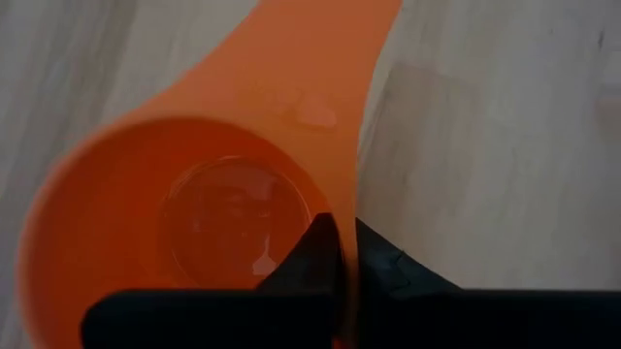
> Measure the gap from the fingertips to the orange cup.
(a) 0.290 metres
(b) 0.142 metres
(c) 0.069 metres
(c) 0.069 metres
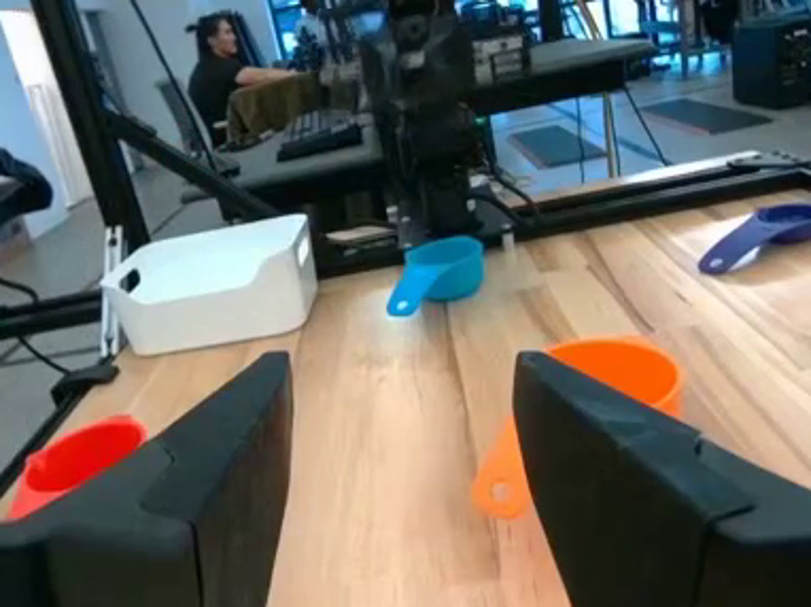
> Measure the gap from the fingertips to the orange cup located at x=623, y=361.
(a) 0.208 metres
(b) 0.482 metres
(c) 0.137 metres
(d) 0.317 metres
(d) 0.317 metres
